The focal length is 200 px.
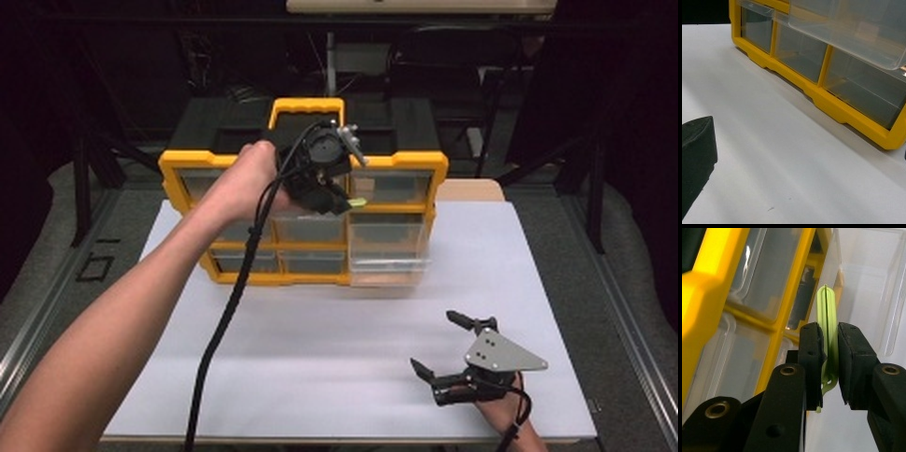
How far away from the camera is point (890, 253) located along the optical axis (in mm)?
207

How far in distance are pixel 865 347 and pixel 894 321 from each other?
112 millimetres

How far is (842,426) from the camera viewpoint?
35.4cm

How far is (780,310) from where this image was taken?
0.19 m

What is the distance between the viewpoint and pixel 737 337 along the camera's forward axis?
0.459 ft

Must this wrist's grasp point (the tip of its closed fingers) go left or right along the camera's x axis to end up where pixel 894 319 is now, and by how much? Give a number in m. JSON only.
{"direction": "right", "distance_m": 0.069}

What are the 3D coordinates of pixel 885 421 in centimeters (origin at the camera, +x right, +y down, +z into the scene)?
(3.2, 2.9, 6.9)

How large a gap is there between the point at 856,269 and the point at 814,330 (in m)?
0.20

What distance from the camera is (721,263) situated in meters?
0.10

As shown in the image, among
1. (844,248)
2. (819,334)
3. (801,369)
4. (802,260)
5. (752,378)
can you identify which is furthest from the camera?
(844,248)

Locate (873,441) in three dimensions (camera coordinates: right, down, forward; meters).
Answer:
(0.137, 0.174, 0.334)

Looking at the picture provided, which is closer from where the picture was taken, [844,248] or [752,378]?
[752,378]

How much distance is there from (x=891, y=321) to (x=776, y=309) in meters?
0.10

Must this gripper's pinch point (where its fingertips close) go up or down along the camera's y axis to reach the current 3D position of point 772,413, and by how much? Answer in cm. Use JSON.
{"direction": "down", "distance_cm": 1.8}

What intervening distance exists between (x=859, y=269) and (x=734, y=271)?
200mm

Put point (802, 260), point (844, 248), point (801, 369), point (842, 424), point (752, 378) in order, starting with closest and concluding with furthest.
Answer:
point (801, 369) → point (752, 378) → point (802, 260) → point (844, 248) → point (842, 424)

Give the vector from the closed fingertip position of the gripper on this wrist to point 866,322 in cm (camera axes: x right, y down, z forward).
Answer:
(11.3, -3.4, 25.4)

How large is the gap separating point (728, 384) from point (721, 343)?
0.111 feet

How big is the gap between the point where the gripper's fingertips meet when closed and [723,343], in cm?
6.6

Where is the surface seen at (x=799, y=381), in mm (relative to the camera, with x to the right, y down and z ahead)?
(2, 14, 69)

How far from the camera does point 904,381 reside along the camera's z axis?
0.211 ft

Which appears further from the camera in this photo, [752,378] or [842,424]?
[842,424]

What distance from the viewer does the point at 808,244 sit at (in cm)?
19.8

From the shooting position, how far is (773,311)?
0.18 metres

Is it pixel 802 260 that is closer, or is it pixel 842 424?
pixel 802 260

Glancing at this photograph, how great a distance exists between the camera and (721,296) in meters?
0.10

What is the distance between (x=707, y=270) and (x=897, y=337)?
0.33 m
